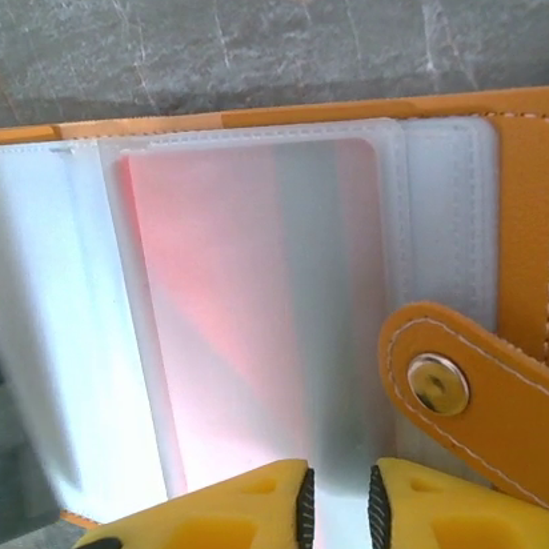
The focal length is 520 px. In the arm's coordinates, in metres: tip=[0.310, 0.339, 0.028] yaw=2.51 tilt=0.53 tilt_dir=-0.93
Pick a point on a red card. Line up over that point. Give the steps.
Red card: pixel (244, 316)
Going straight down, the gripper lands at: (348, 476)
Error right in the picture ≈ -0.021 m
Error up in the picture ≈ 0.028 m
Picture right, in the arm's axes = (cos(yaw), sin(yaw)) = (cos(2.51), sin(2.51)) = (-0.807, 0.590)
Picture up, in the arm's axes = (-sin(yaw), cos(yaw)) = (-0.590, -0.807)
Move = error right * picture right + error up * picture up = -0.021 * (-0.807, 0.590) + 0.028 * (-0.590, -0.807) = (0.000, -0.035) m
Target = tip + move = (0.310, 0.339) + (0.000, -0.035) = (0.310, 0.304) m
Length of the move = sqrt(0.000^2 + (-0.035)^2) = 0.035 m
Already lined up (within 0.02 m)? 0.035 >= 0.02, so no
